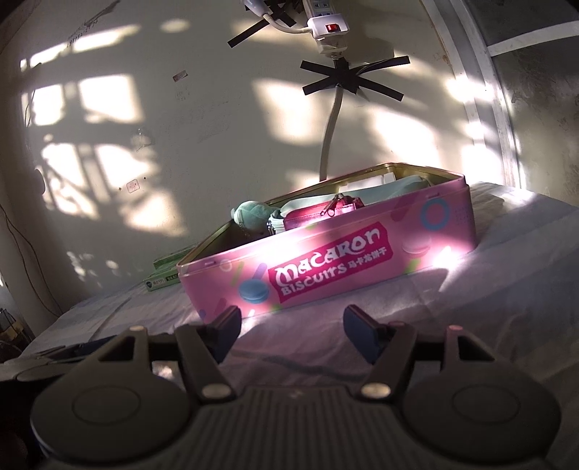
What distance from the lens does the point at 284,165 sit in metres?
0.504

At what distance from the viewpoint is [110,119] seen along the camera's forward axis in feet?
1.481

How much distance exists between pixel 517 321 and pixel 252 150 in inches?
19.40

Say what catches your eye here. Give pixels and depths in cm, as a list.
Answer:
- wall (180, 144): 48.4 cm
- white power strip (327, 28): 34.8 cm

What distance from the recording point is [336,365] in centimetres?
16.4

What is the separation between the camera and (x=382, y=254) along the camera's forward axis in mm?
224

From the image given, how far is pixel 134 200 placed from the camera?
1.718 feet

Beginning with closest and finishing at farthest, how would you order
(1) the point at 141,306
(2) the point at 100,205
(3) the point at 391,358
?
(3) the point at 391,358 < (1) the point at 141,306 < (2) the point at 100,205

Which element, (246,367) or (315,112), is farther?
(315,112)

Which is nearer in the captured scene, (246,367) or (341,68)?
(246,367)

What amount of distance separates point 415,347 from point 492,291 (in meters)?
0.134

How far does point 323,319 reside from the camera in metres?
0.216

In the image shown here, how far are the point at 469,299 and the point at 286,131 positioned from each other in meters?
0.434

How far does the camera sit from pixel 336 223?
0.218 m

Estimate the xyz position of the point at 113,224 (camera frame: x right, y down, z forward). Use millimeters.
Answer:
(-447, -59, 544)

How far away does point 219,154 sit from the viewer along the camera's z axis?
1.622ft

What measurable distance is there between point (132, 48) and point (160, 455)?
69.7 centimetres

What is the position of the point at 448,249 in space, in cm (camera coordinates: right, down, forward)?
(13.9, 0.1, 21.8)
